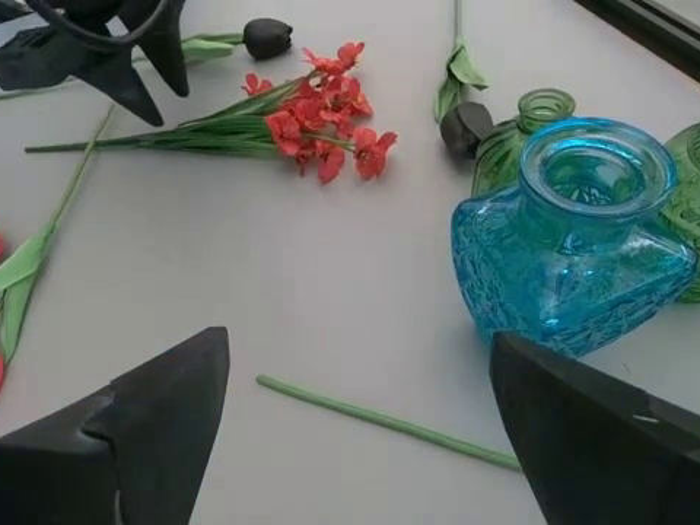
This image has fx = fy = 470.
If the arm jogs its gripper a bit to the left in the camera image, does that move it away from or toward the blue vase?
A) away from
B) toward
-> A
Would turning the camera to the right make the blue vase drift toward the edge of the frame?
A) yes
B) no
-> B
